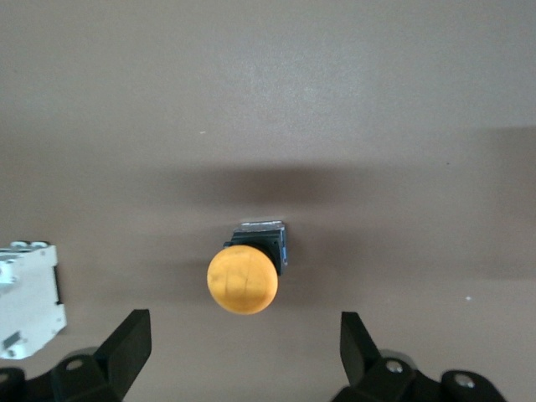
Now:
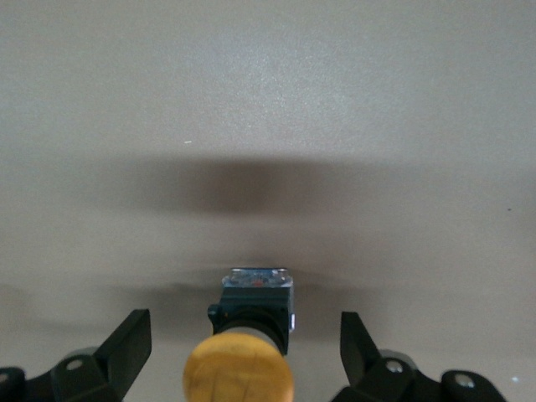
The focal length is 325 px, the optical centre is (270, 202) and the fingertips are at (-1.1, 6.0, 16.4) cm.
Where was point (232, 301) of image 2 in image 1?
[240, 239]
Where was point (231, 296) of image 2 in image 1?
[239, 237]
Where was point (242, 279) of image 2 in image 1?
[248, 228]
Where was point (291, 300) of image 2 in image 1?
[282, 237]
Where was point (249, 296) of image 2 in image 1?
[251, 236]
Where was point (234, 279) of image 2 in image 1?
[243, 229]
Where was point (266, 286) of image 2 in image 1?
[264, 230]
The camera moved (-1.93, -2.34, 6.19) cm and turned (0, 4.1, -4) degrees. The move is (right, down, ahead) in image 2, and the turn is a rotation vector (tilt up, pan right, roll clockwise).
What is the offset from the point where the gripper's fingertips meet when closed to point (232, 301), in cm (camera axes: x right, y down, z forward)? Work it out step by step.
Match in image 1: (240, 239)
Lens distortion: small
Without the rotation = (240, 239) rotated by (0, -4.1, 4) degrees = (214, 236)
Parallax in y = 236 - 301 = -65 px
Pixels from centre = 236 - 202 = 34 px
Depth = (focal length * move down - pixels from centre * move ahead) / parallax = (325 * (-2.34) - 34 * 6.19) / (-65) = (-760.5 - 210.46) / (-65) = -970.96 / (-65) = 14.9 cm
Right of the camera = (x - centre x) * depth / focal length = (232 - 270) * 14.9 / 325 = -1.7 cm
Down from the camera = (y - centre y) * depth / focal length = (301 - 202) * 14.9 / 325 = 4.5 cm
Offset = (right, down, depth) - fingertips = (-1.7, 4.5, 14.9) - (-1.1, 6.0, 16.4) = (-0.6, -1.5, -1.5) cm
Is that point where the fingertips would close? maybe
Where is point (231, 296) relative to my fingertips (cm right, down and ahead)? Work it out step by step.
Match in image 1: (239, 237)
Lens distortion: small
Without the rotation = (239, 237) rotated by (0, -4.1, 4) degrees = (213, 234)
Parallax in y = 234 - 296 = -62 px
Pixels from centre = 234 - 202 = 32 px
Depth = (focal length * move down - pixels from centre * move ahead) / parallax = (325 * (-2.34) - 32 * 6.19) / (-62) = (-760.5 - 198.08) / (-62) = -958.58 / (-62) = 15.5 cm
Right of the camera = (x - centre x) * depth / focal length = (231 - 270) * 15.5 / 325 = -1.9 cm
Down from the camera = (y - centre y) * depth / focal length = (296 - 202) * 15.5 / 325 = 4.5 cm
Offset = (right, down, depth) - fingertips = (-1.9, 4.5, 15.5) - (-1.1, 6.0, 16.4) = (-0.8, -1.5, -0.9) cm
Is that point where the fingertips would close? maybe
